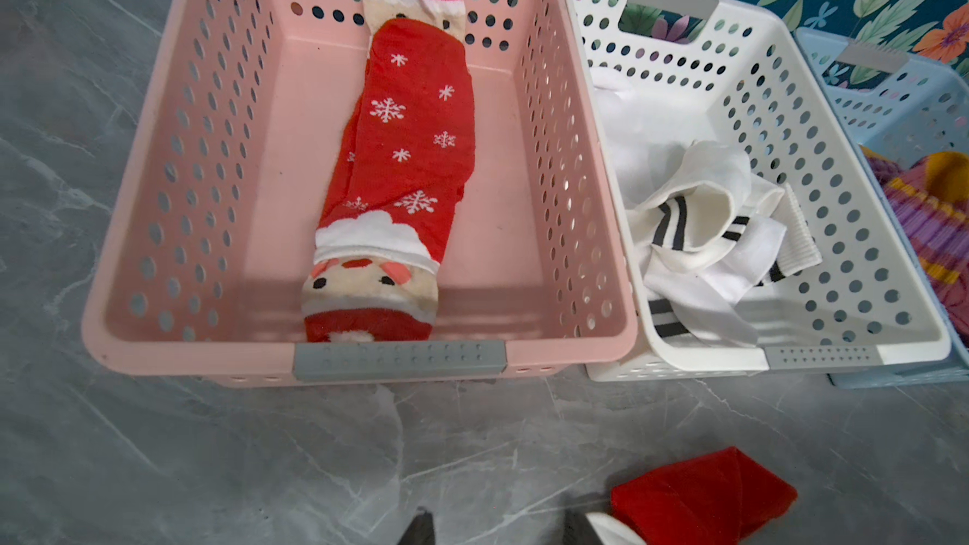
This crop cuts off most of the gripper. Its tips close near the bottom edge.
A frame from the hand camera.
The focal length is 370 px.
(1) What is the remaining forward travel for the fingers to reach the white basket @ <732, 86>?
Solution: 35.5 cm
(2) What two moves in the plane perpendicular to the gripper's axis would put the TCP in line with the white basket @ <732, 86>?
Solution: 22.2 cm to the right, 12.1 cm up
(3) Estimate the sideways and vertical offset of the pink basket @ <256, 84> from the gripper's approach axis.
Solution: 16.5 cm to the left, 11.2 cm up
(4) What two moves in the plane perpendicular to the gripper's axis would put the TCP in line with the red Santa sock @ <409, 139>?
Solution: 6.8 cm to the left, 8.1 cm up
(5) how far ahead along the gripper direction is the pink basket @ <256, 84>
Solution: 22.1 cm
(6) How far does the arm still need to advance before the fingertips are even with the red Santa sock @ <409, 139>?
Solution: 22.0 cm
